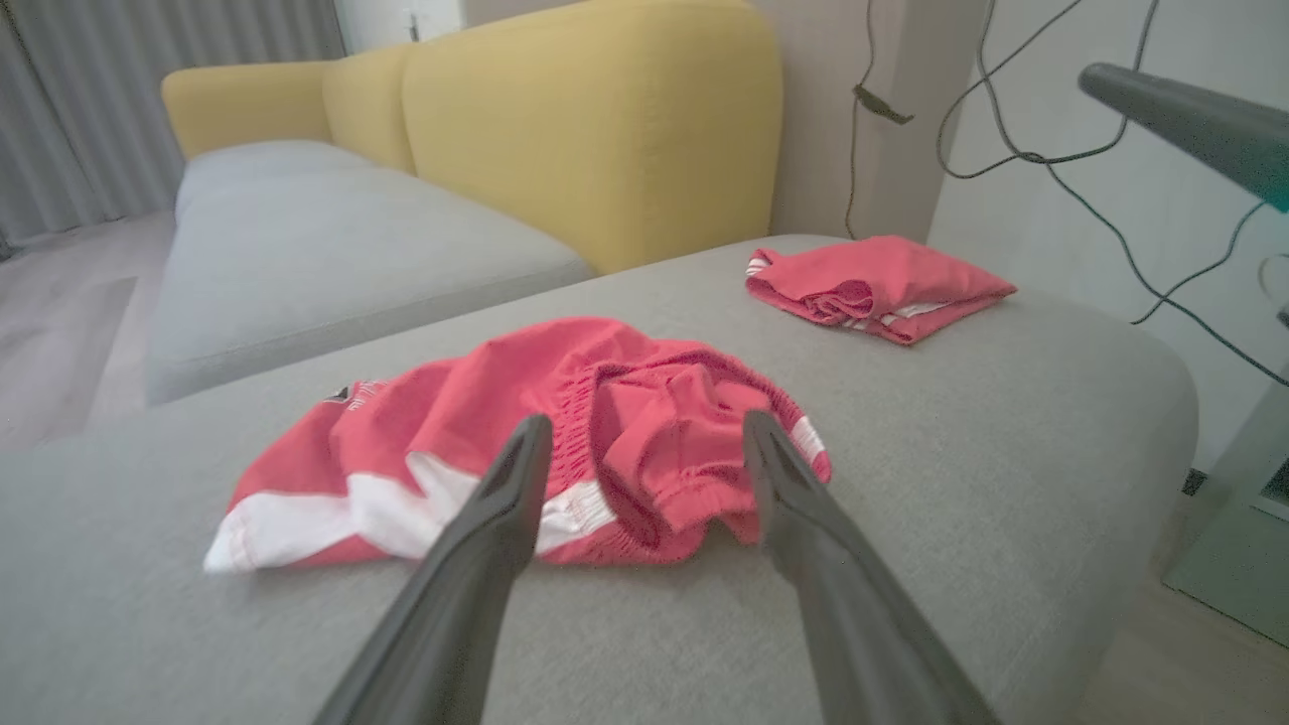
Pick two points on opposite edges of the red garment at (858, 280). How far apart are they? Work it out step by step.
Physical span ≈ 21.8 cm
Edge pixels: (753, 255), (979, 309)
Span in pixels = √((979 − 753)² + (309 − 255)²) = 232 px
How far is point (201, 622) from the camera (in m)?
0.20
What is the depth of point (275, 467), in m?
0.23
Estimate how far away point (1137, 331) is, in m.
0.47
